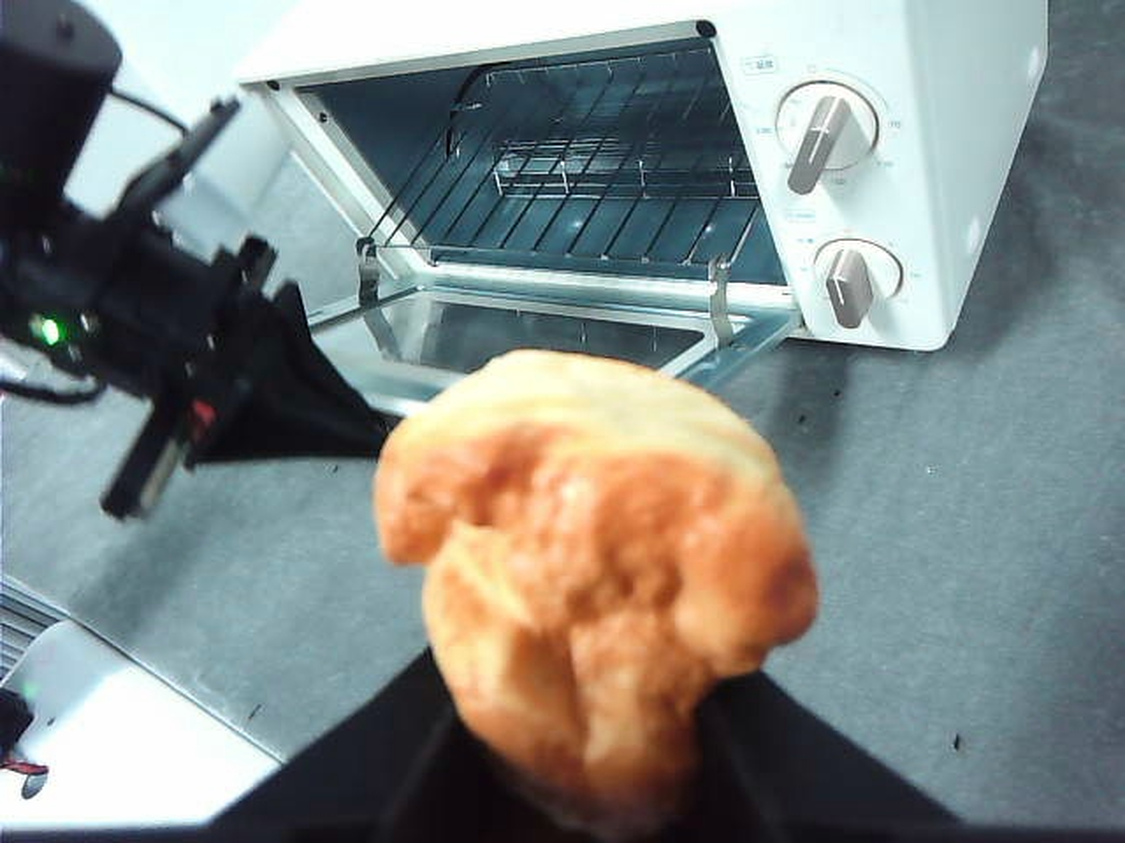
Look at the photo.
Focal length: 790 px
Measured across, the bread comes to 4.1 cm.
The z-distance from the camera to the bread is 7.7 cm.
